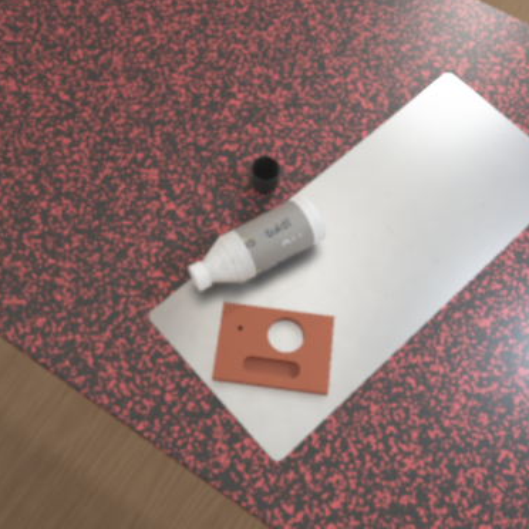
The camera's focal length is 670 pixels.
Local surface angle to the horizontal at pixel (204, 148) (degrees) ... 0°
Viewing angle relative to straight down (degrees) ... 23°
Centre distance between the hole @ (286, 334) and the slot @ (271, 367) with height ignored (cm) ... 4.0 cm
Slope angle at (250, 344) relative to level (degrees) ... 0°
